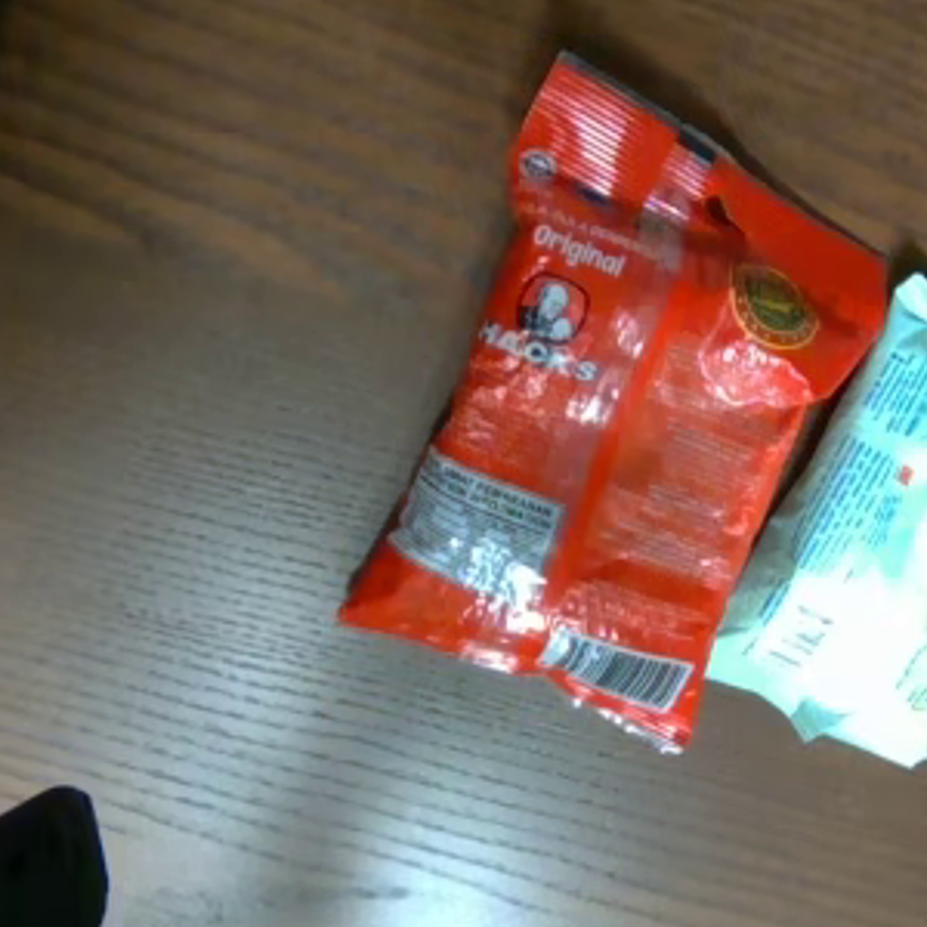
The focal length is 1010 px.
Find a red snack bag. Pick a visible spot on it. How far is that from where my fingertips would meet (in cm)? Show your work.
Where the fingertips would meet: pixel (514, 848), depth: about 9.5 cm
Red snack bag: pixel (687, 304), depth: about 25.8 cm
Forward = object depth - fingertip depth = 25.8 - 9.5 = 16.3 cm
Right of the fingertips: about 4.3 cm
Down from the fingertips: about -8.2 cm
Total distance = sqrt(forward^2 + right^2 + down^2) = sqrt(16.3^2 + 4.3^2 + (-8.2)^2) = 18.7 cm
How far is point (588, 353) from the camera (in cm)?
25.9
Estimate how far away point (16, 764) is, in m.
0.307
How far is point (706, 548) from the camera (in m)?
0.275
